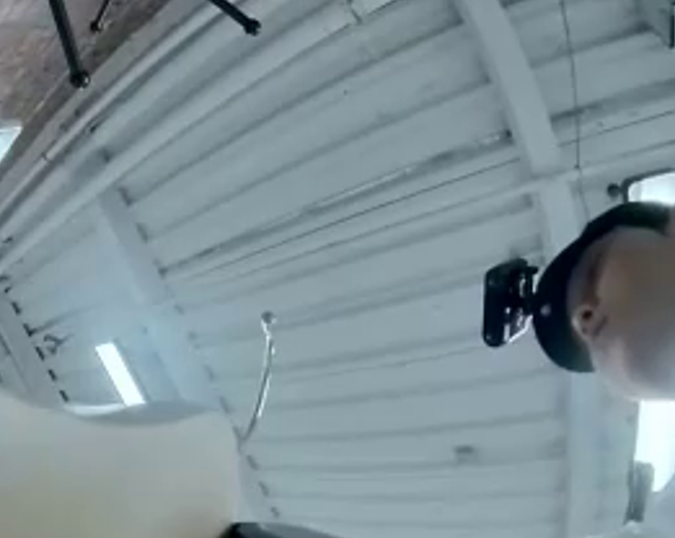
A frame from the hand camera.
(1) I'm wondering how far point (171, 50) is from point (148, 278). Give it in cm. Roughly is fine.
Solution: 125
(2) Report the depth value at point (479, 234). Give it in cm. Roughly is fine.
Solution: 173
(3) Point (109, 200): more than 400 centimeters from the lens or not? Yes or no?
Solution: No.
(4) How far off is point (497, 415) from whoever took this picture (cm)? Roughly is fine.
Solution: 195
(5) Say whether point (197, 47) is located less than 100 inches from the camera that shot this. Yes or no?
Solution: Yes.
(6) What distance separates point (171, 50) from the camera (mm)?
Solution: 1322
